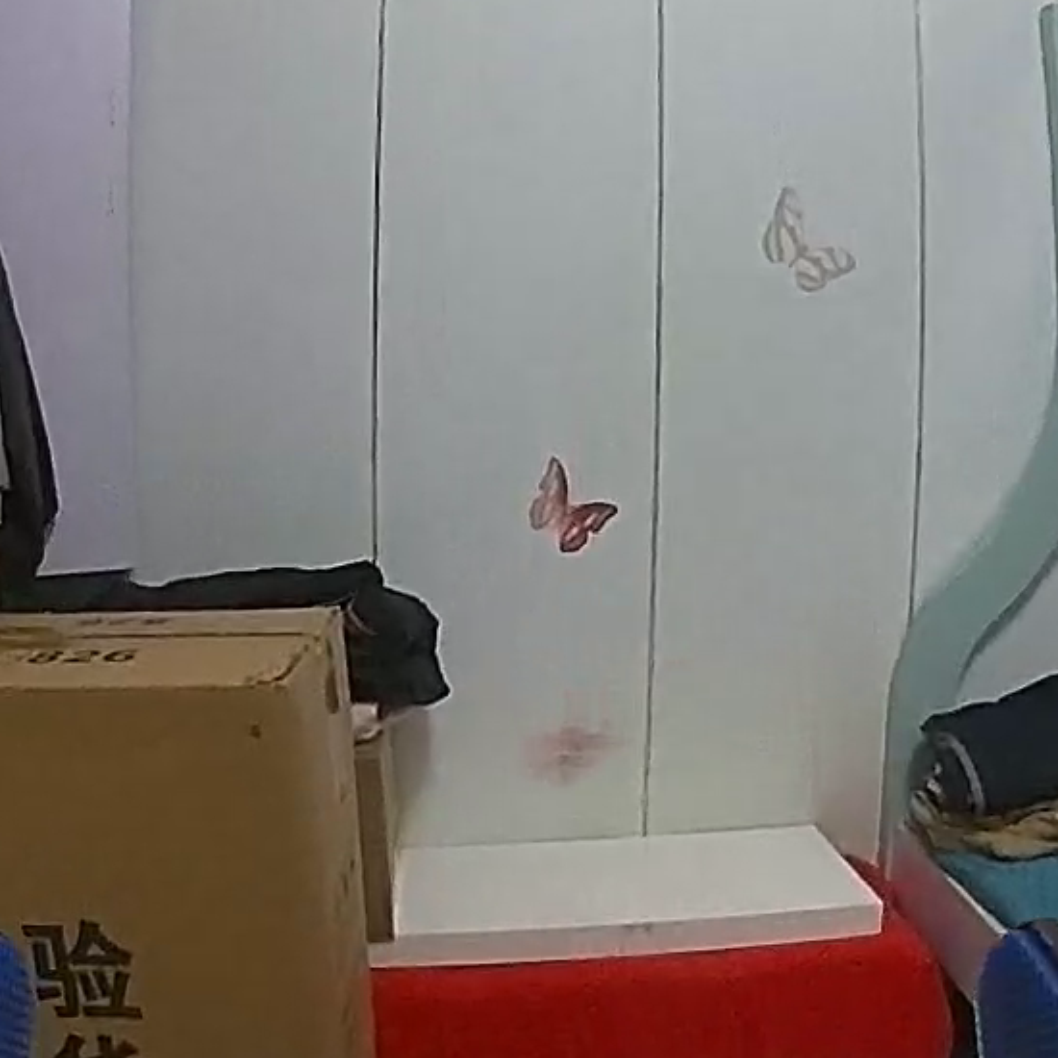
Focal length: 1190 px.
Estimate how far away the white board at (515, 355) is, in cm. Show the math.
True size ≈ 39.2 cm
Edge pixels: (380, 354), (655, 357)
Apparent size = sqrt((655 - 380)^2 + (357 - 354)^2) = 275 px
Distance from the camera = focal length * true size / apparent size = 1190 * 39.2 / 275 = 169.6 cm
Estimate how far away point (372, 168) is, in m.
1.608
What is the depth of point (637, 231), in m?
1.646
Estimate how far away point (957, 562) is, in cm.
175.0
